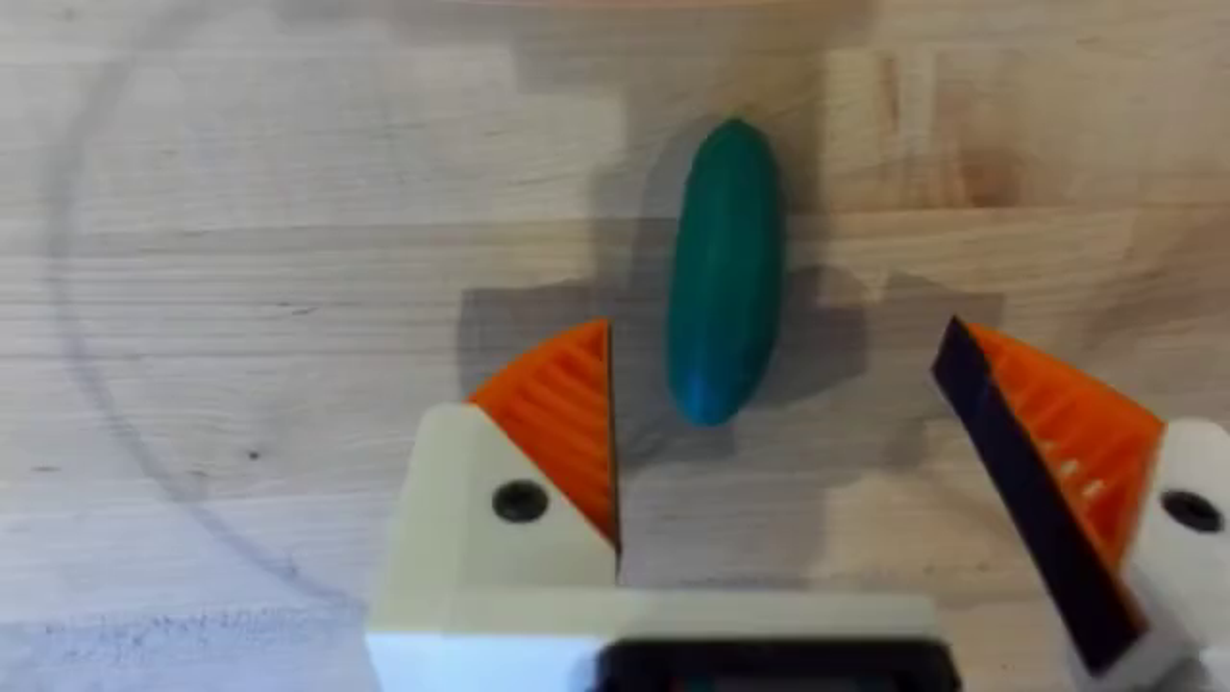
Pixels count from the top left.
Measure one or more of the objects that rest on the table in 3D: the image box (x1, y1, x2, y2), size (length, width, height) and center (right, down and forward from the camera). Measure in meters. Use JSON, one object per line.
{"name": "green toy cucumber", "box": [667, 119, 786, 425], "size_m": [0.077, 0.028, 0.035], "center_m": [0.029, -0.021, 0.196]}

